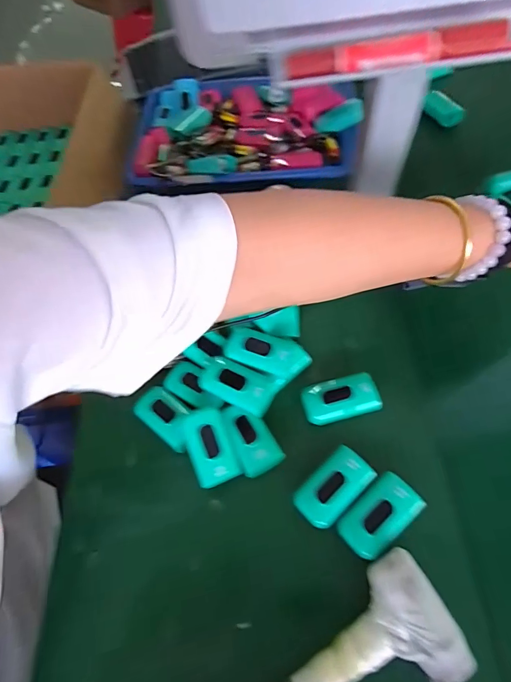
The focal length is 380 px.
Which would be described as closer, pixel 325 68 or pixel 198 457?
pixel 325 68

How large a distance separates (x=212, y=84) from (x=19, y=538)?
701 millimetres

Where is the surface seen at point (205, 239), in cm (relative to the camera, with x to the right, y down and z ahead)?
(-2.7, -5.4, 21.0)

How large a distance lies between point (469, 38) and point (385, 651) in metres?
0.416

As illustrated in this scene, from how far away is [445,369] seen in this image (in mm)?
536

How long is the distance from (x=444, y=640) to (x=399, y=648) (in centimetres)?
3.0

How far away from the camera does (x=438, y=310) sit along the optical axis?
0.537m

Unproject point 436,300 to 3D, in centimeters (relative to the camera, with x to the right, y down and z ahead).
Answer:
(25.4, -5.5, 53.5)

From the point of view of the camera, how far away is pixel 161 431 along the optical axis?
36.3cm

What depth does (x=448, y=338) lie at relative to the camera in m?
0.534

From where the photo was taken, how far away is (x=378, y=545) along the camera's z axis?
290 mm

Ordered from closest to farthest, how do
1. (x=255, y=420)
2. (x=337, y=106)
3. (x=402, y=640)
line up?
(x=402, y=640)
(x=255, y=420)
(x=337, y=106)

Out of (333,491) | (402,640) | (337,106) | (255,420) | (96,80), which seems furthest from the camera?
(96,80)

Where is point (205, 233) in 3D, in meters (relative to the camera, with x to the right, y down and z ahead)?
(-0.027, -0.057, 0.211)

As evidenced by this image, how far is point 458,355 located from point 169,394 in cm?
39.9

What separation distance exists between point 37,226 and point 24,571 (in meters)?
0.397

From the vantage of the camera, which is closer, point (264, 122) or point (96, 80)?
point (264, 122)

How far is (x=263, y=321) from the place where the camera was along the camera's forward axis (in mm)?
375

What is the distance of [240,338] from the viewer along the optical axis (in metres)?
0.375

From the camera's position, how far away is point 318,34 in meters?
0.284

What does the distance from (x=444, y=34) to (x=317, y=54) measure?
8.2cm

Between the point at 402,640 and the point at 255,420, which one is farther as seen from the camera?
the point at 255,420

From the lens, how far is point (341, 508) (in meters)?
0.307
